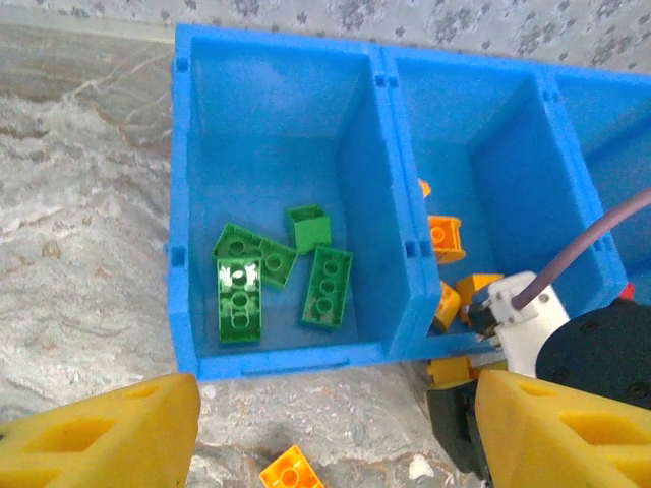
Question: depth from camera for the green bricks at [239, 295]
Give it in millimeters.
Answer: around 300 mm

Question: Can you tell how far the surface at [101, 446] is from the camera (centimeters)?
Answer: around 6.1 cm

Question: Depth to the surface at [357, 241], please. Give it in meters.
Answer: around 0.342 m

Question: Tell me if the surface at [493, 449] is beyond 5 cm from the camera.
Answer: yes

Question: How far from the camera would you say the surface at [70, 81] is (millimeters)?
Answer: around 363 mm

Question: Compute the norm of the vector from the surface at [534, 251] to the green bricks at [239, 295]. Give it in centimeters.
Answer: around 25.5 cm

